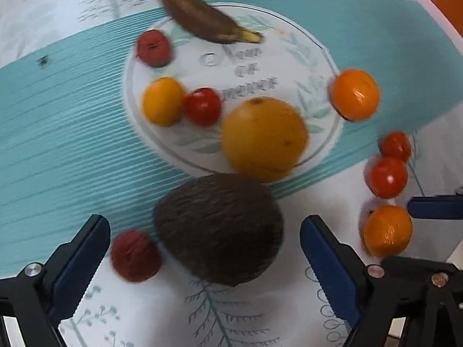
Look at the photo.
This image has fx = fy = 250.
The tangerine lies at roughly 0.170 metres from the camera.
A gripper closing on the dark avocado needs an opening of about 0.060 metres.
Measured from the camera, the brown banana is 0.199 metres away.
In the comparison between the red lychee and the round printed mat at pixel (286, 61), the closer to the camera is the red lychee.
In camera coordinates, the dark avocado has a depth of 0.110 metres.
